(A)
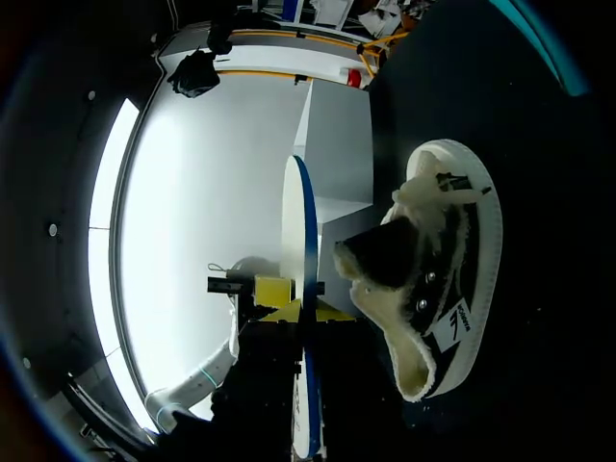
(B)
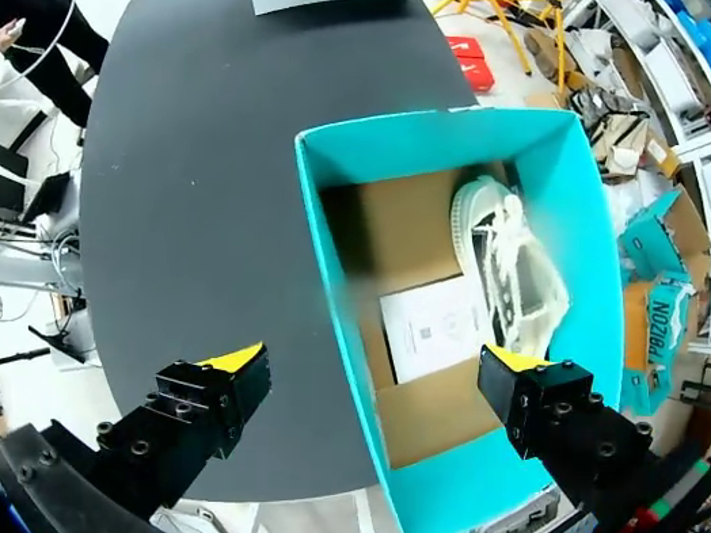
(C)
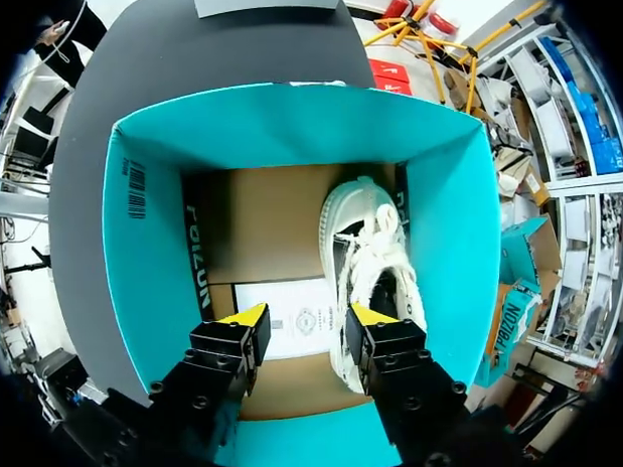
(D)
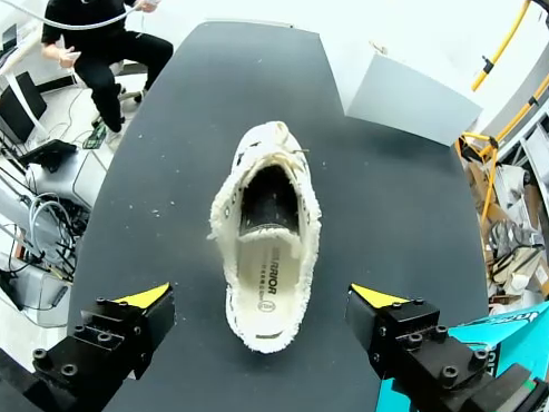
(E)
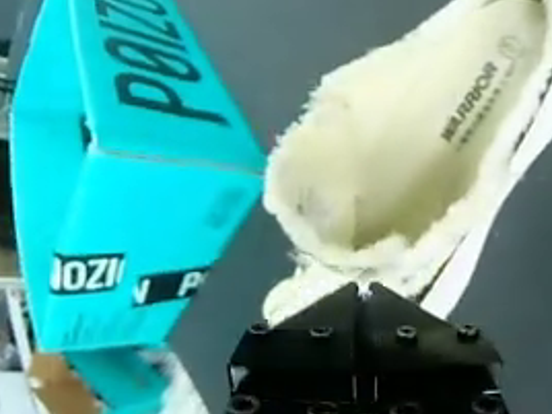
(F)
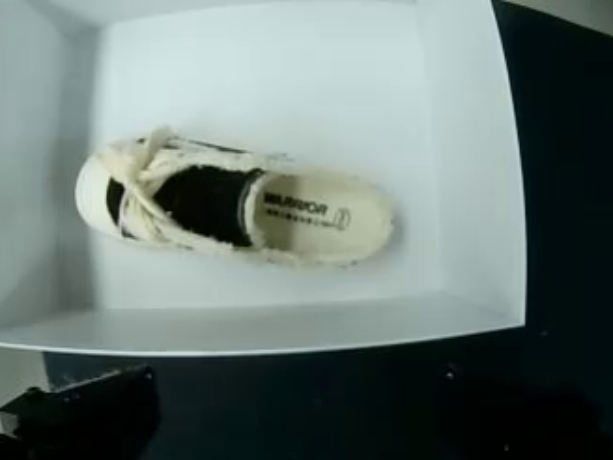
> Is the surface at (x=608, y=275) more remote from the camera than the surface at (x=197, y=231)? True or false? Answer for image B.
False
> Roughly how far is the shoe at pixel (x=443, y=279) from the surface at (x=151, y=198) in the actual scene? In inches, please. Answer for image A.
Approx. 81.6 inches
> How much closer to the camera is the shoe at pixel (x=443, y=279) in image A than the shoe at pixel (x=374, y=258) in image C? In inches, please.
2.6 inches
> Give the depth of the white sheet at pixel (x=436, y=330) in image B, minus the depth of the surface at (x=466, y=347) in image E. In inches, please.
10.3 inches
